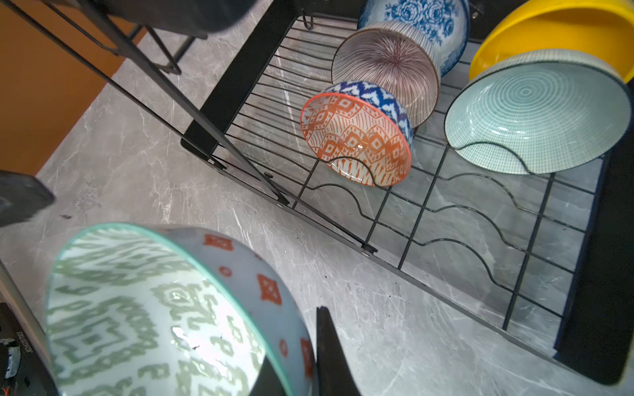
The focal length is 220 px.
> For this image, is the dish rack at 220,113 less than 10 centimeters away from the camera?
No.
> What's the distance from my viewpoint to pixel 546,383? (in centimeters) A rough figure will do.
The camera is 19 centimeters from pixel 546,383.
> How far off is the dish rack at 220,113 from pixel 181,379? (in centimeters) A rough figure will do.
The distance is about 29 centimeters.
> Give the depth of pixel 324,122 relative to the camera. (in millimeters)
Around 256 millimeters.
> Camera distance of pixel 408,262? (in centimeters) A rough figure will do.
Estimated at 24 centimeters.
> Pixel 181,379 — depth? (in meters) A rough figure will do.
0.12 meters.
